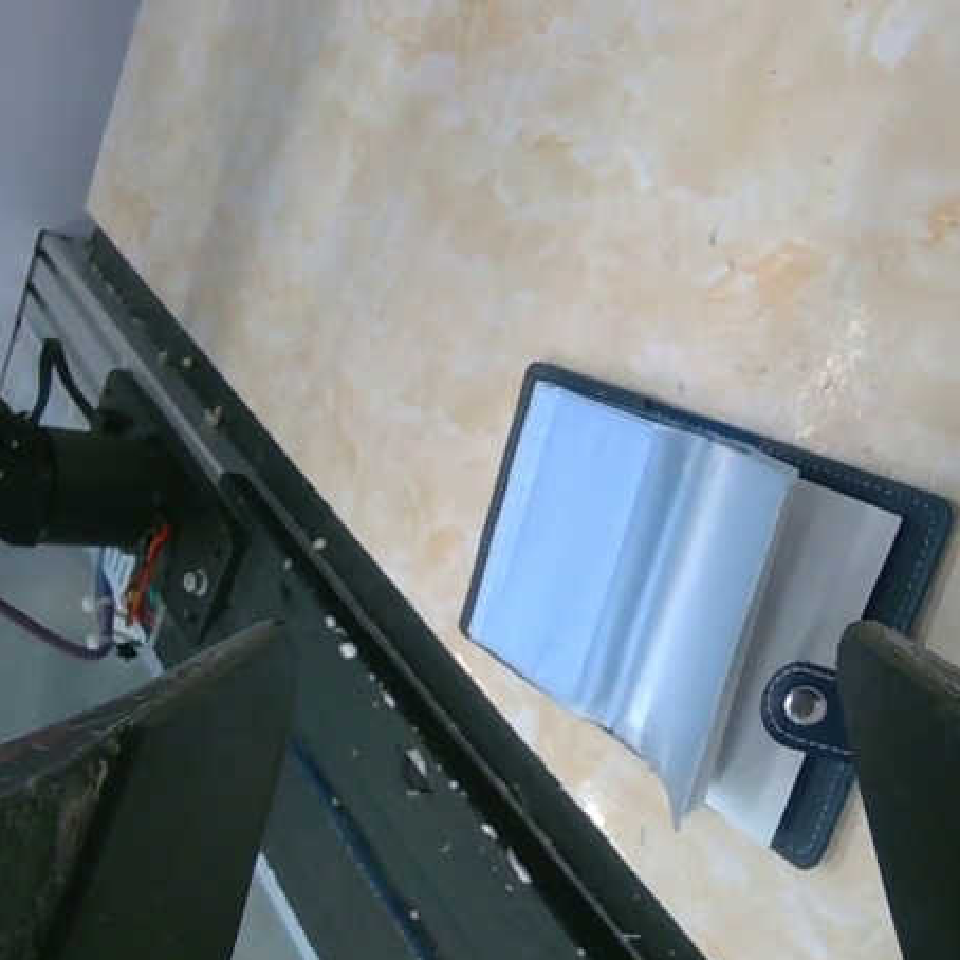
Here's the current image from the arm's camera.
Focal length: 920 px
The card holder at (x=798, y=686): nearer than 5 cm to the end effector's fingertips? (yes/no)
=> No.
